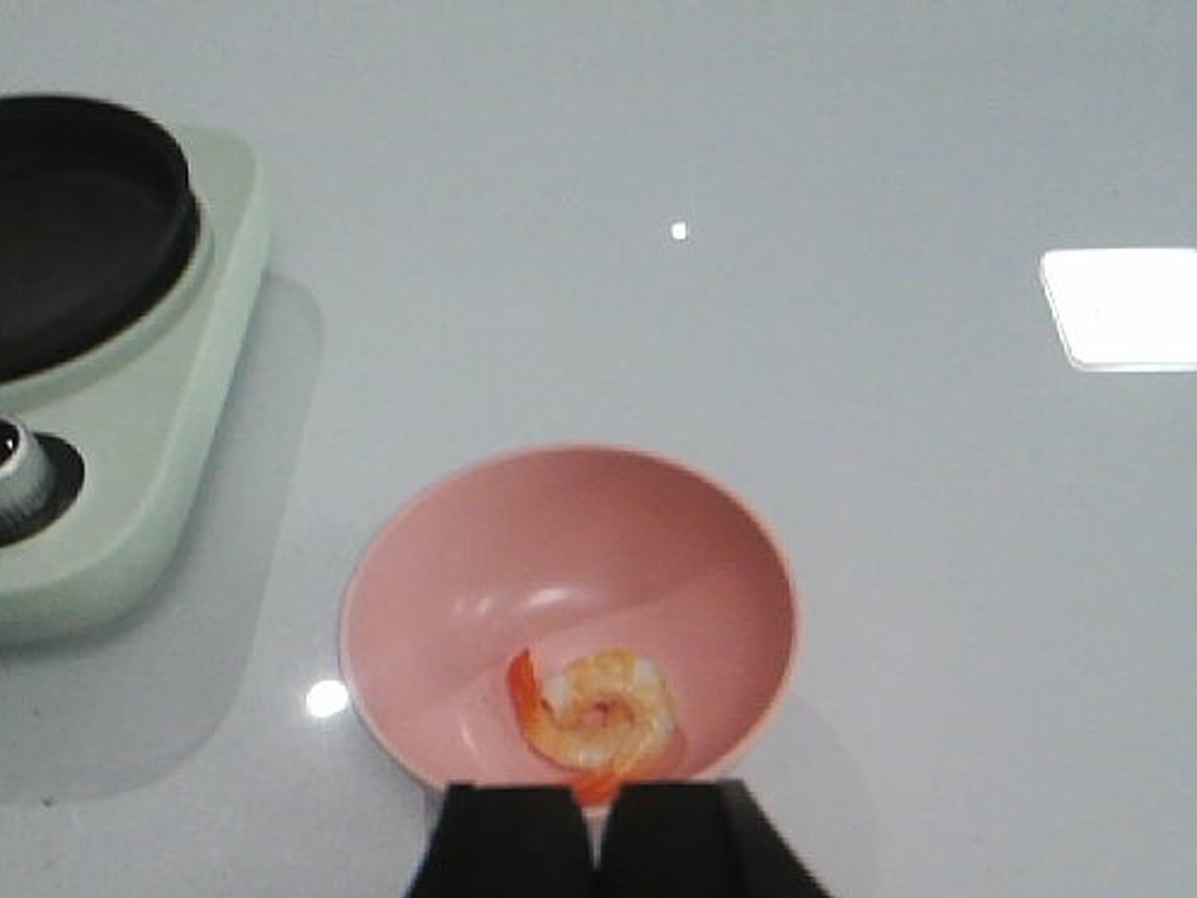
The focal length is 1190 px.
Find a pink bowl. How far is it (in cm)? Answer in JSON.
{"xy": [568, 554], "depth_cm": 40.3}
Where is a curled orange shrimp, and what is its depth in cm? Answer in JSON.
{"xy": [599, 718], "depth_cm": 37.7}
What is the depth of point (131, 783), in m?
0.386
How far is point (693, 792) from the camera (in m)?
0.111
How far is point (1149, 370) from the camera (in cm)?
48.5
